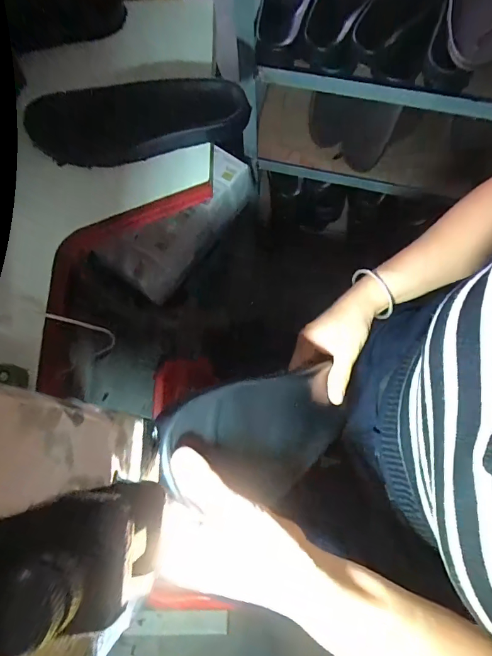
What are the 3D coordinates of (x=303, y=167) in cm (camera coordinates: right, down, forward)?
(12.8, -35.7, 88.5)

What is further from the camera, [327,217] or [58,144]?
[327,217]

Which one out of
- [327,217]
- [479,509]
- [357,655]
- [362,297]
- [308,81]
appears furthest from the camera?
[327,217]

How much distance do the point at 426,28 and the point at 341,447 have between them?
68.6 cm

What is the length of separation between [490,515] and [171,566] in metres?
0.192

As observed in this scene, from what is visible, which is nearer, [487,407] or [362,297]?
[487,407]

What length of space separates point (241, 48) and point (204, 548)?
713mm

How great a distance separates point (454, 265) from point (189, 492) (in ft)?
1.139

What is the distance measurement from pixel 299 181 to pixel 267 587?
2.798ft

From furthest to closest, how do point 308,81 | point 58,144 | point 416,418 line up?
point 308,81 → point 58,144 → point 416,418

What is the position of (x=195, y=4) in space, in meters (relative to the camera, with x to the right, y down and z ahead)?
(-0.069, -0.446, 0.548)

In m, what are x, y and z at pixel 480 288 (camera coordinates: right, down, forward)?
(0.161, -0.027, 0.273)

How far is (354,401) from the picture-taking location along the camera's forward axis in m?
0.508

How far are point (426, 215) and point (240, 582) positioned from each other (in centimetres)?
88.1

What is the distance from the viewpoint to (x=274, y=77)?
0.679 metres

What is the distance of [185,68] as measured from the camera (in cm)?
52.3

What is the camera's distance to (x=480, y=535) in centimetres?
22.7

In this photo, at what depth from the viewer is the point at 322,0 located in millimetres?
848

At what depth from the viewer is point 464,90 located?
2.133 ft

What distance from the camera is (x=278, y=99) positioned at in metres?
0.948

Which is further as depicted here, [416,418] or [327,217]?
[327,217]

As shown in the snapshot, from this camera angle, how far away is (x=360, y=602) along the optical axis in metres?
0.260

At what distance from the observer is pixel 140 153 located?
494 mm
